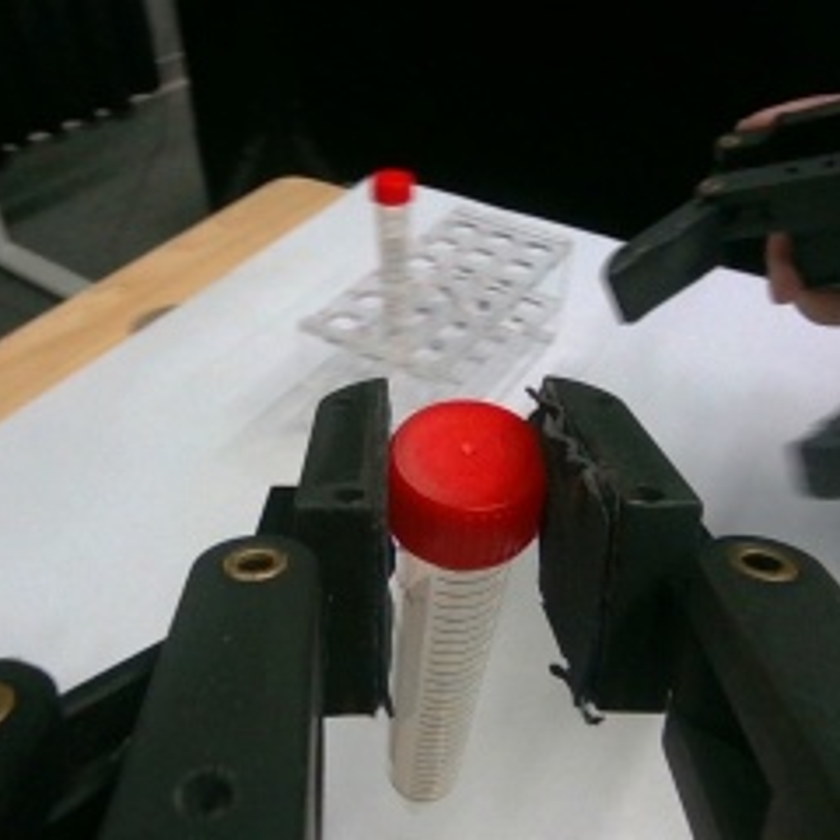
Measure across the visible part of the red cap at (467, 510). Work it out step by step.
Physical span ≈ 2.0 cm
Opposite edges: (467, 404), (467, 568)
Span in the image = 568 - 404 = 164 px
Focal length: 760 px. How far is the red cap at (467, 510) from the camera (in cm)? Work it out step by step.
Distance = focal length · physical span / span in the image = 760 · 2.0 / 164 = 9.3 cm
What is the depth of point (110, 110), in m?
2.41
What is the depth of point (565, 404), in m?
0.09
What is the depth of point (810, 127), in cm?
24.4
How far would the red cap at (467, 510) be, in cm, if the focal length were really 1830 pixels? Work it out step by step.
Distance = focal length · physical span / span in the image = 1830 · 2.0 / 164 = 22.3 cm
